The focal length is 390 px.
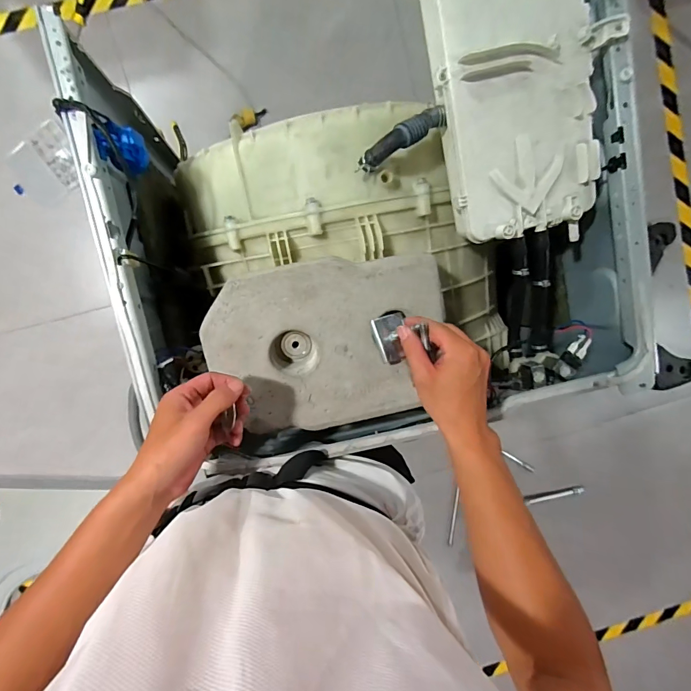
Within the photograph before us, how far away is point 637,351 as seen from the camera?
1.574 feet

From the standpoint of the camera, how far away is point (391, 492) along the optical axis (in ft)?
1.44

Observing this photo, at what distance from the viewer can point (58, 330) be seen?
1162mm

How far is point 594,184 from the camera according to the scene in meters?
0.47

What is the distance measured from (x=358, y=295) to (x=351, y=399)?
0.393 feet

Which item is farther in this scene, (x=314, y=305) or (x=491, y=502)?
(x=314, y=305)

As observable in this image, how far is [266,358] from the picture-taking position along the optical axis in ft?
1.43

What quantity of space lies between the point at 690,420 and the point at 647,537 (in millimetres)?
428

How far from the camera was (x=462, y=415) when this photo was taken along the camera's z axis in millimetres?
365

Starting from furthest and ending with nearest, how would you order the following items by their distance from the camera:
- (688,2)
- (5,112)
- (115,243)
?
1. (688,2)
2. (5,112)
3. (115,243)

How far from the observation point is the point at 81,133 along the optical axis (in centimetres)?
37.6

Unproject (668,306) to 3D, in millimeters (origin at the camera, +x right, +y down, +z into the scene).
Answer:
(1058, -127, 1353)

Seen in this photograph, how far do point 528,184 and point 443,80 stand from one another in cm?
14.3

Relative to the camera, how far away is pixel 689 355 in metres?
1.40

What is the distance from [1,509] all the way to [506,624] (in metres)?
1.46

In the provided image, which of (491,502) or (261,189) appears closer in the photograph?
(491,502)

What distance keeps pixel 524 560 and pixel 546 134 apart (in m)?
0.43

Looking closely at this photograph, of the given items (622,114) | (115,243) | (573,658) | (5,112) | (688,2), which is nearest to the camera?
(573,658)

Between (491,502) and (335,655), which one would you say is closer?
(335,655)

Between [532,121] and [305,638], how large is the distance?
51.0cm

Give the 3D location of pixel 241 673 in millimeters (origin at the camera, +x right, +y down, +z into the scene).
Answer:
(-51, 158, 184)

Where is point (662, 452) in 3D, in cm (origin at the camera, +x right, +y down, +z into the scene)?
(106.4, 36.3, 137.8)

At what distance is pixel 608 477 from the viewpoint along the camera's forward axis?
1.37m
